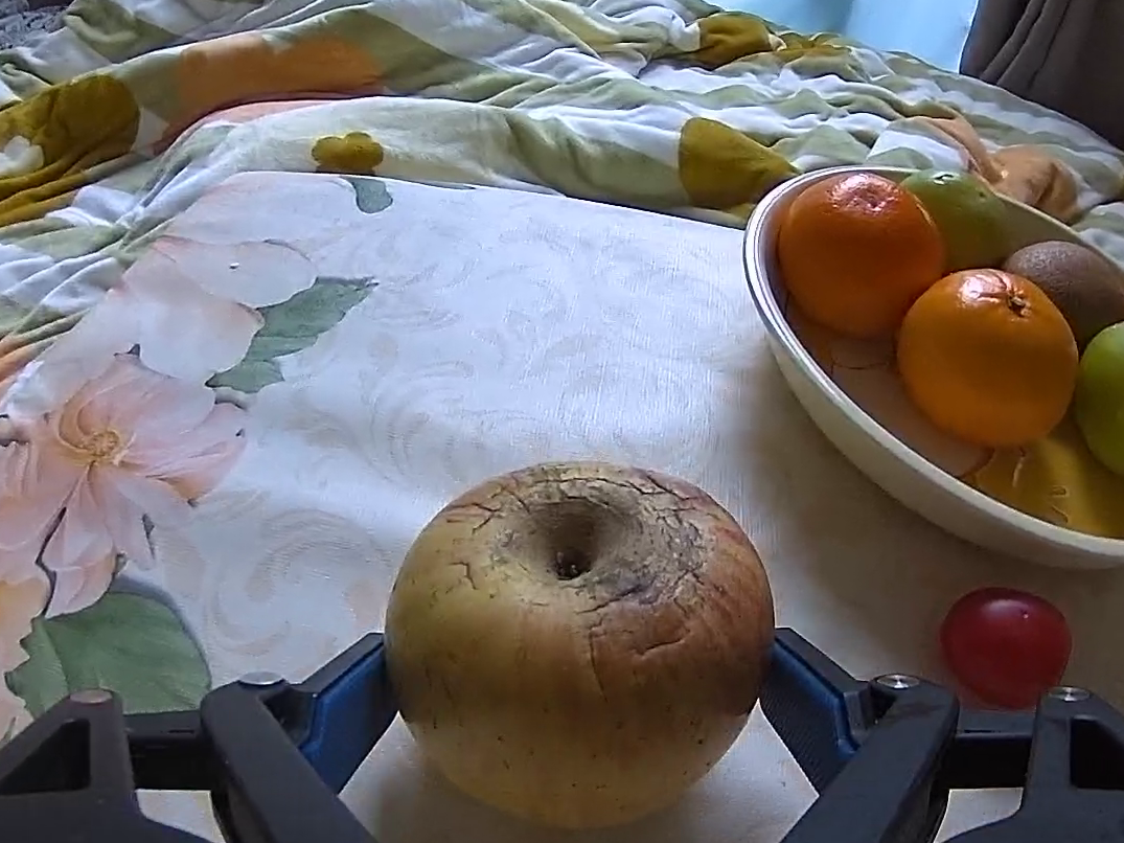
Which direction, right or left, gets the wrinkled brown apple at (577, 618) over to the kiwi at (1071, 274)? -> right
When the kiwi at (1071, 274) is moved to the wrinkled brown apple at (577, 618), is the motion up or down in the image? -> down
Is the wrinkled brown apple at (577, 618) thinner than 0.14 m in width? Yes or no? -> Yes
